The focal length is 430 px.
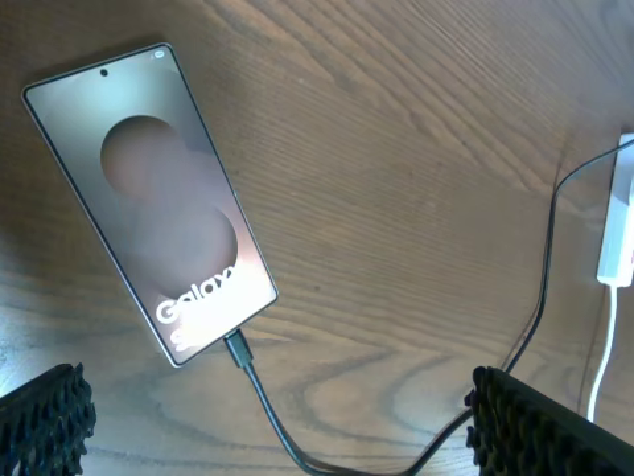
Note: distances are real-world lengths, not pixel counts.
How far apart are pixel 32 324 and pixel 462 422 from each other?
0.393 meters

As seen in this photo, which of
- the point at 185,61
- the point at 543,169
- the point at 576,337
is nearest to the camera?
the point at 185,61

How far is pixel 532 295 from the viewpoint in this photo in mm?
501

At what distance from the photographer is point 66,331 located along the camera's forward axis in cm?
20.9

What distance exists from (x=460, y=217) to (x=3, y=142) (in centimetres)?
35.2

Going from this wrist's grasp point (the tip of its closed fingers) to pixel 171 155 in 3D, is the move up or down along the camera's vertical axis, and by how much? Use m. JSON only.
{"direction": "up", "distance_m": 0.079}

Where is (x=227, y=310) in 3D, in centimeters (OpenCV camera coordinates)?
(-5.4, 4.3, 25.4)

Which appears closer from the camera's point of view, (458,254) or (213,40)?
(213,40)

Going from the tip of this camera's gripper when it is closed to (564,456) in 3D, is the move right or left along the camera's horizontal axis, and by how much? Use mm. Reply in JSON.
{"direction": "right", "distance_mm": 45}

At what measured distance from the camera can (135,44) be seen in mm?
220

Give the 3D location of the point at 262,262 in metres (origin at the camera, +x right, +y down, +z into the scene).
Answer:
(-0.035, 0.015, 0.266)

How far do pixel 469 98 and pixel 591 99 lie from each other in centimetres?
26.0

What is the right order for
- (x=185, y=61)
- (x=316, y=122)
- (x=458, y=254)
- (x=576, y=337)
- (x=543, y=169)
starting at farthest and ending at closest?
(x=576, y=337) → (x=543, y=169) → (x=458, y=254) → (x=316, y=122) → (x=185, y=61)

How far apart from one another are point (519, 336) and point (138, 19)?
475mm

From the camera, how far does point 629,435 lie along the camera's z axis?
0.733 metres

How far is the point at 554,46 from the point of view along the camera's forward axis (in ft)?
1.601

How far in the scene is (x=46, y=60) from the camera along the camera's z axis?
7.71 inches

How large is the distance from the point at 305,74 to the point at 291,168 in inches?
2.51

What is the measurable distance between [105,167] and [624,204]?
2.111 ft

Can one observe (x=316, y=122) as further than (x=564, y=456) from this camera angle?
Yes

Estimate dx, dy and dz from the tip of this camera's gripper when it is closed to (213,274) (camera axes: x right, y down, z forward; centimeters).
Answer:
(-5.4, -1.3, 15.2)

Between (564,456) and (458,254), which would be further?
(458,254)

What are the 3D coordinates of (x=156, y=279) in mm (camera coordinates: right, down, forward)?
(-88, 23, 229)

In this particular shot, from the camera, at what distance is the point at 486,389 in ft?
0.303

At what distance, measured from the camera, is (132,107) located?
21.5cm

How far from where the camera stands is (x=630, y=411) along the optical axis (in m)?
0.729

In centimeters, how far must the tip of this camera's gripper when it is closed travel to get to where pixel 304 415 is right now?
23.4
